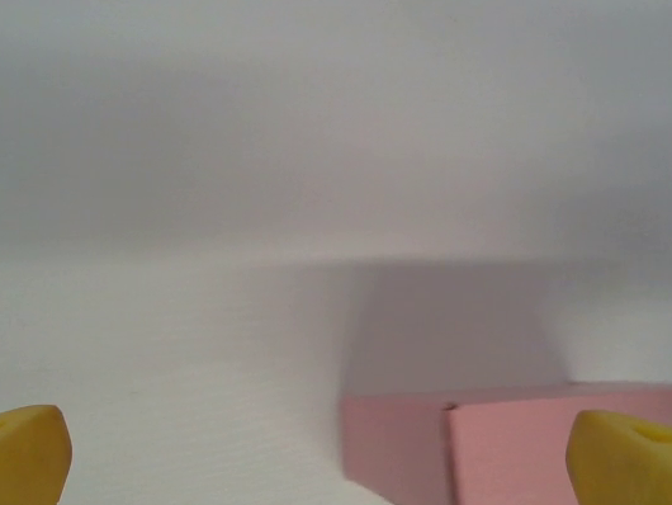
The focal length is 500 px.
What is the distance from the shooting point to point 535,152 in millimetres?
352

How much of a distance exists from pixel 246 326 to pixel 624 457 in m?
0.195

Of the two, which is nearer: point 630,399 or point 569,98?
point 630,399

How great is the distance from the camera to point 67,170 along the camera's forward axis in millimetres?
239

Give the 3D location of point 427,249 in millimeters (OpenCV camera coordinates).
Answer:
(55, -2, 302)

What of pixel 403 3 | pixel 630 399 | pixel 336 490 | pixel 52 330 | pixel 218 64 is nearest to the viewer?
pixel 630 399

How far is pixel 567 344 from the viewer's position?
0.323 meters

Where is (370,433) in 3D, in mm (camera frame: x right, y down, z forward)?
(16, 82, 227)

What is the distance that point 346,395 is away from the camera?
0.263 m

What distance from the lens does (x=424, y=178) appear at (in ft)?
1.026

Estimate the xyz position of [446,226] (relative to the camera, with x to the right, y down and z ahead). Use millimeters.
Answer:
(69, -16, 310)

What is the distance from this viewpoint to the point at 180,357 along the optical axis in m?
0.238

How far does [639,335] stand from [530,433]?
21.8 cm

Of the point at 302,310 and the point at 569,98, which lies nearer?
the point at 302,310

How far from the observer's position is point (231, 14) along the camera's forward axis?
0.291m

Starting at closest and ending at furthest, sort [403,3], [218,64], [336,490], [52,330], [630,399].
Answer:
[630,399]
[52,330]
[336,490]
[218,64]
[403,3]

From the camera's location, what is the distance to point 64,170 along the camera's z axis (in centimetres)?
23.8

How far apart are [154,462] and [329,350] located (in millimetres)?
100

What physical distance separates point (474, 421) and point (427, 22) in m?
0.278

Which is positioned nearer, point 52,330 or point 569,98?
point 52,330

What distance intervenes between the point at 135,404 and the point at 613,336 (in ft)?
0.987

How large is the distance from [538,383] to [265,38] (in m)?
0.267

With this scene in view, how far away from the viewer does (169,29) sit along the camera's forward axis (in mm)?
275
